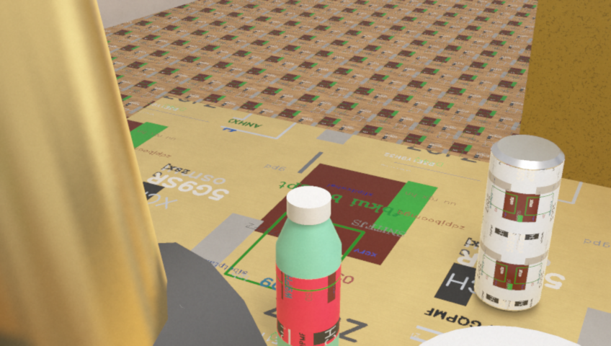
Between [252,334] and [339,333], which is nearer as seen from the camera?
[252,334]

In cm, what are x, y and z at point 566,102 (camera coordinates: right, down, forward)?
(61.3, -16.5, 188.6)

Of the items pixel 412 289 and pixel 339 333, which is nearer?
pixel 339 333

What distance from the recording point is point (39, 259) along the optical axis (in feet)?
0.97

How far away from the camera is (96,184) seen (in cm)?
30.2

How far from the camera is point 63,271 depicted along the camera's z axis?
300 millimetres

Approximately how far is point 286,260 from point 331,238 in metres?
0.03

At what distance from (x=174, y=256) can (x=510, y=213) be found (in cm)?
30.6

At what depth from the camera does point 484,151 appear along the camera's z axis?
2.58 m

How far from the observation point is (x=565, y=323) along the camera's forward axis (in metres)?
0.62

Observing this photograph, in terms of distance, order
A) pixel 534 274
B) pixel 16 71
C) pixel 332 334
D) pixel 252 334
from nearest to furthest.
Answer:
pixel 16 71 < pixel 252 334 < pixel 332 334 < pixel 534 274

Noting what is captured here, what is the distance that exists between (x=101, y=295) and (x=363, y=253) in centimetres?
42.2

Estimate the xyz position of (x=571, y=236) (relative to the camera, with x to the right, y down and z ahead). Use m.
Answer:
(0.244, 0.058, 0.736)

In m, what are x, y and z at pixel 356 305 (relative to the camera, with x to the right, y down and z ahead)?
(0.041, 0.106, 0.645)

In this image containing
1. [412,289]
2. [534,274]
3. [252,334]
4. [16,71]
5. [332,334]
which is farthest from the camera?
[412,289]

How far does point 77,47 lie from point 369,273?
1.424 ft

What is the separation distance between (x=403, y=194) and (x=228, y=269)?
209 mm

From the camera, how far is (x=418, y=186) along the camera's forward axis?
2.687ft

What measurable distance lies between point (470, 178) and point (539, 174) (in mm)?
259

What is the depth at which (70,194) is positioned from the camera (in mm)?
296

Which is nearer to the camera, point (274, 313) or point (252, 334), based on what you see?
point (252, 334)

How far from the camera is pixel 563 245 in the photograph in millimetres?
723

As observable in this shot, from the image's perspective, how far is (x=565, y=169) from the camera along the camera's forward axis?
6.421ft
